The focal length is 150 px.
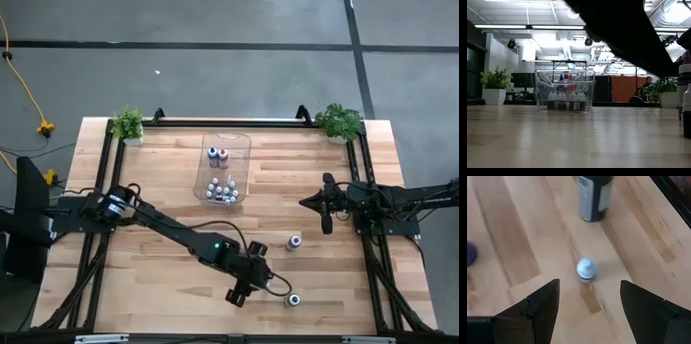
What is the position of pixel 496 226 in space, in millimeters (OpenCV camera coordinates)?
(-107, -44, 194)

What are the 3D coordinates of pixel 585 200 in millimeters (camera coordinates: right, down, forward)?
(7, -60, 151)

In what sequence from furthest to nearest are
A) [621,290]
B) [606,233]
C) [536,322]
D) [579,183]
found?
[606,233] > [579,183] > [621,290] > [536,322]

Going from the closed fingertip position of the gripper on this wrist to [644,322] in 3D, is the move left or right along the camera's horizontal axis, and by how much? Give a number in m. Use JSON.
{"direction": "right", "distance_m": 0.023}

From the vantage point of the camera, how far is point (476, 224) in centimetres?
19.6

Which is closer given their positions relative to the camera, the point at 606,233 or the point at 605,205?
the point at 605,205

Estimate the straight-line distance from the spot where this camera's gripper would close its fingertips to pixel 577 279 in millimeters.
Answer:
61

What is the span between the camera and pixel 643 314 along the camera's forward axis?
7.7cm

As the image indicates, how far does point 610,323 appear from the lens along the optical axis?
0.507ft

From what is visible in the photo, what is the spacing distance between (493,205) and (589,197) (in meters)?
0.14

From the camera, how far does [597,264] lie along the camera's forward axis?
17.3 cm

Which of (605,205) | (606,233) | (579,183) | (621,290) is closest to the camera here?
(621,290)

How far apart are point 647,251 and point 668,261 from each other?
0.03 m

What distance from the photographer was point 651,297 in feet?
0.25

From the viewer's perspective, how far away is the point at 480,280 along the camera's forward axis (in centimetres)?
17.4

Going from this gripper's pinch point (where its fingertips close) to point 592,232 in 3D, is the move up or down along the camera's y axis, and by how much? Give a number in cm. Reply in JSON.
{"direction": "up", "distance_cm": 5.4}

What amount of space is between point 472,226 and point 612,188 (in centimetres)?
19.1

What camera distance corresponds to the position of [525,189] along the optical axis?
0.21 meters

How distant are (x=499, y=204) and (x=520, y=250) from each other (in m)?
0.08

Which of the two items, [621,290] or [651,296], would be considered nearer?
[651,296]

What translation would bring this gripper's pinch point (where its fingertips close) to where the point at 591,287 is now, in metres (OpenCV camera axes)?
(0.004, 0.010, 0.056)

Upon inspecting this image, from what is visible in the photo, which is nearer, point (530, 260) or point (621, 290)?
point (621, 290)

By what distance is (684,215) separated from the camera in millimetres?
184

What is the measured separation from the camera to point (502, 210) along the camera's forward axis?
0.657 feet

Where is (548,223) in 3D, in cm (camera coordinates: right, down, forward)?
(-3.8, -4.6, 19.1)

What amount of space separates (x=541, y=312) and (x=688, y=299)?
0.526 feet

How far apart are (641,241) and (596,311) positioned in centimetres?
9.6
